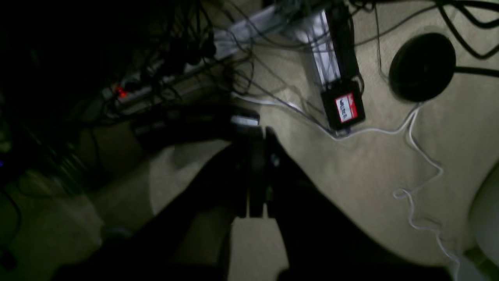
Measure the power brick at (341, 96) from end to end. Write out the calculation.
Real span ≈ 13.3 cm
Edge pixels: (337, 80), (349, 126)
Apparent span = √((349 − 337)² + (126 − 80)²) = 48 px
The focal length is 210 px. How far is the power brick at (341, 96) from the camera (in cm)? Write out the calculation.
Distance = focal length × real span ÷ apparent span = 210 × 13.3 ÷ 48 = 58.2 cm
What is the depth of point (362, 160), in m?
0.73
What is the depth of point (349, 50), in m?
0.54
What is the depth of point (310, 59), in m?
0.59
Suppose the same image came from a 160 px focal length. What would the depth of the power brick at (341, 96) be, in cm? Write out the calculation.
Distance = focal length × real span ÷ apparent span = 160 × 13.3 ÷ 48 = 44.3 cm
